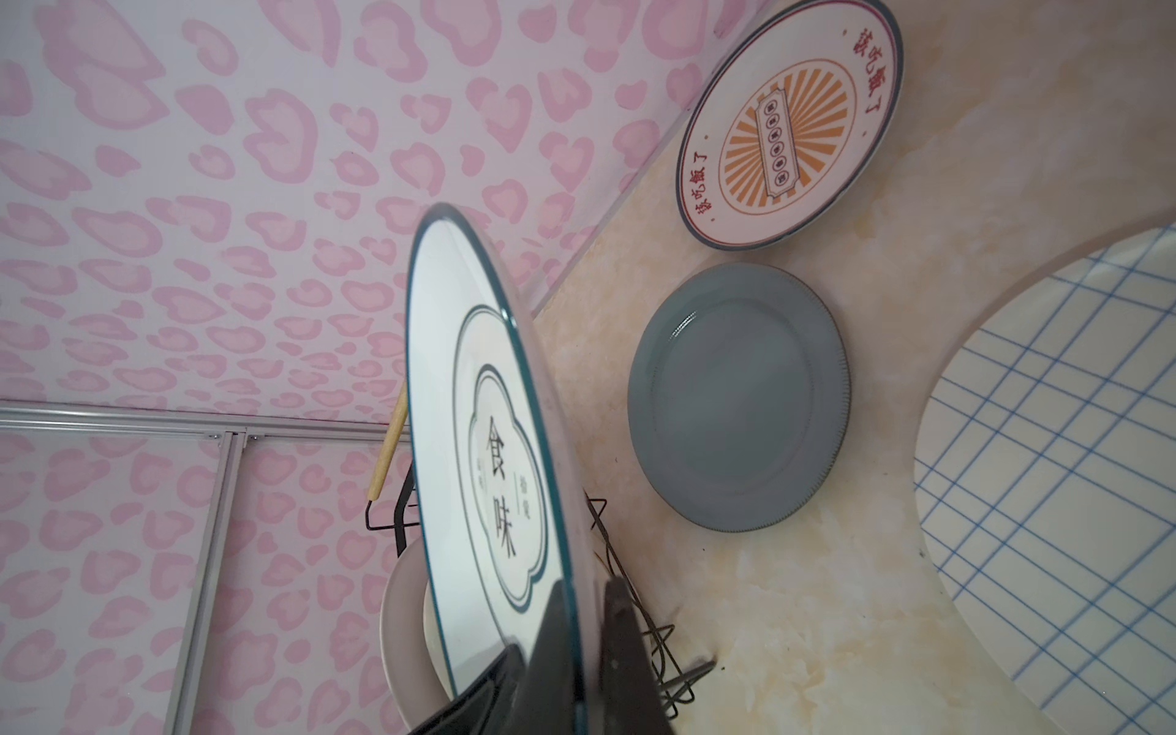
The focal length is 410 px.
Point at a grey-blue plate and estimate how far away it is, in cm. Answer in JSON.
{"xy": [741, 369], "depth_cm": 37.2}
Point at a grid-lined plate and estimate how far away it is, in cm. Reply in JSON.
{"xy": [1047, 432], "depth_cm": 22.2}
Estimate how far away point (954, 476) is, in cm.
24.8
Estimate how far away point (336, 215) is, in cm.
52.3
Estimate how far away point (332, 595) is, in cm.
77.5
